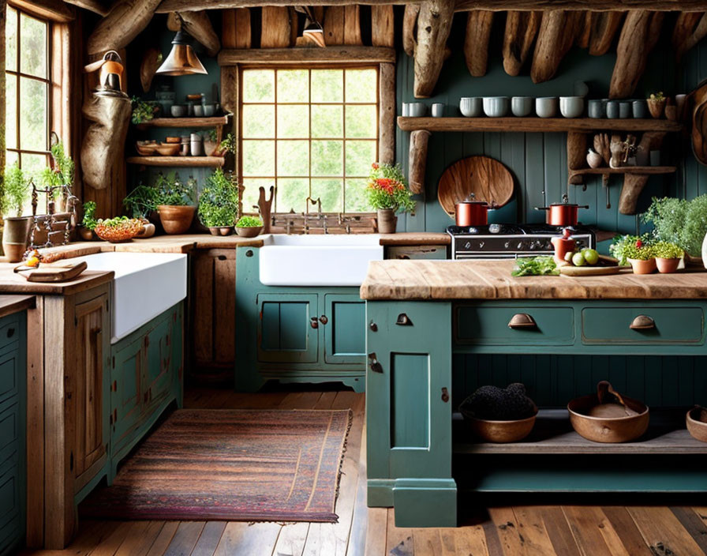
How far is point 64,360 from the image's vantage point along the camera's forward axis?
98.0 inches

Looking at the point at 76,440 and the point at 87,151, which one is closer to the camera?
the point at 76,440

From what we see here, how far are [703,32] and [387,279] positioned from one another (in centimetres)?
378

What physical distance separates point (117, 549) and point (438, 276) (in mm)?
1511

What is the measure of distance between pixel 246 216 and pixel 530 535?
3.75m

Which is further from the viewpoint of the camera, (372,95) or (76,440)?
(372,95)

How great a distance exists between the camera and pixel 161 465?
3275 millimetres

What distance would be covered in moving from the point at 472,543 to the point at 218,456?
1.37 meters

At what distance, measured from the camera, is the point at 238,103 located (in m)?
5.68

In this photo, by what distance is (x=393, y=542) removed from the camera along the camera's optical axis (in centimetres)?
253

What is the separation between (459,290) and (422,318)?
0.17 metres

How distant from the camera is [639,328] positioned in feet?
8.52

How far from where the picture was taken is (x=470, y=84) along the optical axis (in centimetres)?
561

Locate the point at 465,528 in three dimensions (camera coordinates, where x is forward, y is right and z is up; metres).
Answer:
(2.64, 0.41, -0.91)

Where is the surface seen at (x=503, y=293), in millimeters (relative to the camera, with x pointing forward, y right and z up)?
(2602, 535, -55)

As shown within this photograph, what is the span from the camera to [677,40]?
5445mm

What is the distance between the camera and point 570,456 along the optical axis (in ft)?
9.80

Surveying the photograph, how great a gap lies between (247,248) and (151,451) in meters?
1.61

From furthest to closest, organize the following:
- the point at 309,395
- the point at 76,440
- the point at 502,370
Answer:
1. the point at 309,395
2. the point at 502,370
3. the point at 76,440

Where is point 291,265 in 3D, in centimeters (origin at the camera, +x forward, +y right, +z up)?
(456, -39, 8)

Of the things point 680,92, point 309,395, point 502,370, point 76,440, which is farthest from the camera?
point 680,92

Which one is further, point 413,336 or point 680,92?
point 680,92

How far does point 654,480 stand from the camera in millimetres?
2758
